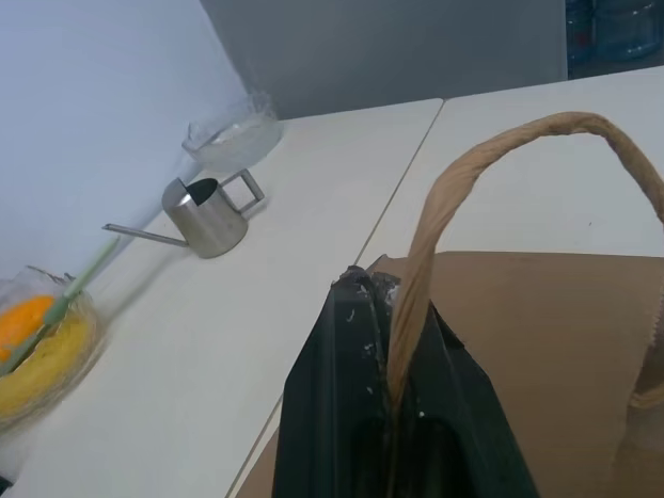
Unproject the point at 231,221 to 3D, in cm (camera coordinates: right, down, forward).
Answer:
(-12.1, -3.3, 50.3)

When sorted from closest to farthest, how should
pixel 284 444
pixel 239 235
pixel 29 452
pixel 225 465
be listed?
pixel 284 444 → pixel 225 465 → pixel 29 452 → pixel 239 235

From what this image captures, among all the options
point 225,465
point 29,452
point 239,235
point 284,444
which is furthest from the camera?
point 239,235

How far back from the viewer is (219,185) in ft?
1.650

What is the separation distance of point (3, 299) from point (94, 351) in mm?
149

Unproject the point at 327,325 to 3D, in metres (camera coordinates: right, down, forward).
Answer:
(-0.001, 0.013, 0.069)

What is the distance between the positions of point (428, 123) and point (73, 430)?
1.693ft

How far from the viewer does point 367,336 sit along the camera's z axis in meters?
0.065

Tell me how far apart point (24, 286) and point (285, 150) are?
0.396 metres

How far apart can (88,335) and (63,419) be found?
8.6 centimetres

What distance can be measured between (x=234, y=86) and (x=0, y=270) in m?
0.523

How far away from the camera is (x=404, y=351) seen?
0.207 ft

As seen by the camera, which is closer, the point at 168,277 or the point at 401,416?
the point at 401,416

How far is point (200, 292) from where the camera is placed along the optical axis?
18.49 inches

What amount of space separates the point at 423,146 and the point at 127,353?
1.325ft

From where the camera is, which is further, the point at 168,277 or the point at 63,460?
the point at 168,277

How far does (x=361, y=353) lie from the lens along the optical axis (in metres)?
0.062

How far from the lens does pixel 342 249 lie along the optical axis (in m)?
0.422

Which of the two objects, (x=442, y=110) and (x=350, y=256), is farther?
(x=442, y=110)

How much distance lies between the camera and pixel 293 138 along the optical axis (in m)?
0.694

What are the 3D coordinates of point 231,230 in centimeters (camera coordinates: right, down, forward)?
(-12.1, -2.2, 50.4)

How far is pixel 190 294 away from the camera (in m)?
0.474

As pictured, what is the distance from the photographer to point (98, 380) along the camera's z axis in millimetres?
420
